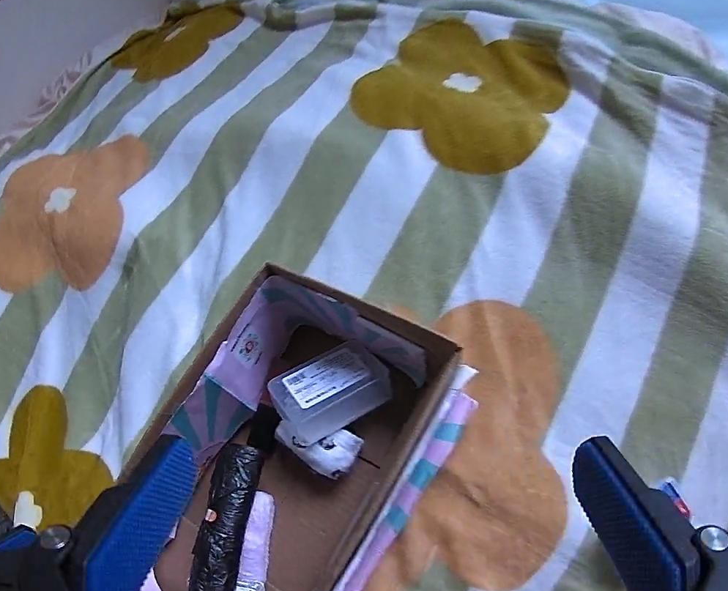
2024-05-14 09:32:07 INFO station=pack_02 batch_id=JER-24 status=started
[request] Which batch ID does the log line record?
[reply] JER-24
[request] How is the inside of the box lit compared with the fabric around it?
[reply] It is darker and more shadowed.
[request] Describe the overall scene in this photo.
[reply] An open cardboard box holding several small items sits on a striped, flower-patterned blanket. Inside are a clear plastic container with a label, a black wrapped roll and a crumpled white item. Two blue and black gripper fingers reach in from the bottom corners.
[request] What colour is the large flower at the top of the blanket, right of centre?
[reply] It is mustard yellow with a white centre.
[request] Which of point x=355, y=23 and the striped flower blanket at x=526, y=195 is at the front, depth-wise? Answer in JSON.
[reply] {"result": "striped flower blanket at x=526, y=195"}
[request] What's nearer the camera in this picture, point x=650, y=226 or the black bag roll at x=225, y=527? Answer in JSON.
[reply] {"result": "black bag roll at x=225, y=527"}
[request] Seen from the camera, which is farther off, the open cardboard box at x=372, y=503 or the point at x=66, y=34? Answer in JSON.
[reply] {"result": "point at x=66, y=34"}
